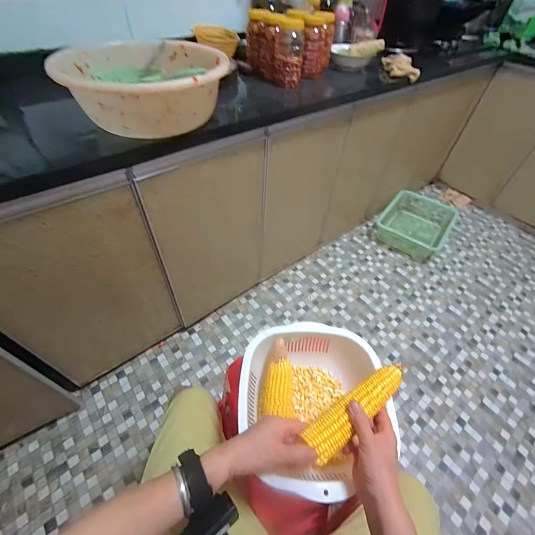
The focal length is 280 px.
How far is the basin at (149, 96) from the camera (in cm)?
60.8
